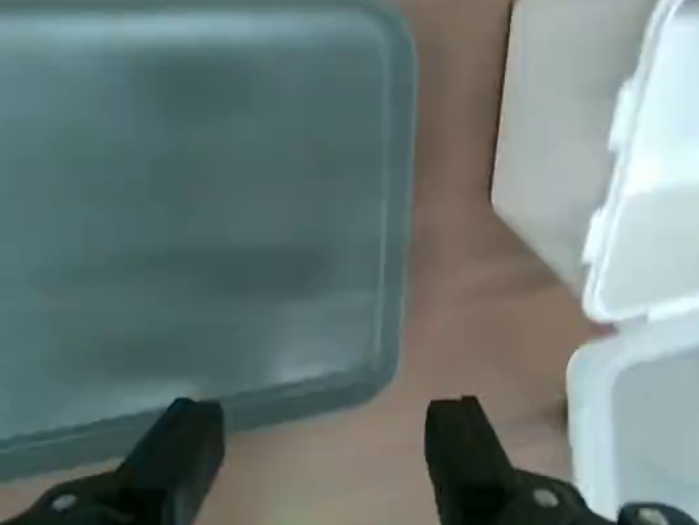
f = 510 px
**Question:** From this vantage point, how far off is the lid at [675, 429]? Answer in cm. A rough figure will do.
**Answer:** Approximately 36 centimetres.

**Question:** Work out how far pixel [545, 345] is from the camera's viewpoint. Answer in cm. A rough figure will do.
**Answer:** Estimated at 40 centimetres.

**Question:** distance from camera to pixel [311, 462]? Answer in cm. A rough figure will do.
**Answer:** Around 39 centimetres.

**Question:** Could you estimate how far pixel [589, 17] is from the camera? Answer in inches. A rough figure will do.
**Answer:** Depth: 8 inches.

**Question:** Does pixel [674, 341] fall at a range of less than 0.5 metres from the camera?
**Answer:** Yep

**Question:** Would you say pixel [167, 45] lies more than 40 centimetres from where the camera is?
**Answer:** Nope

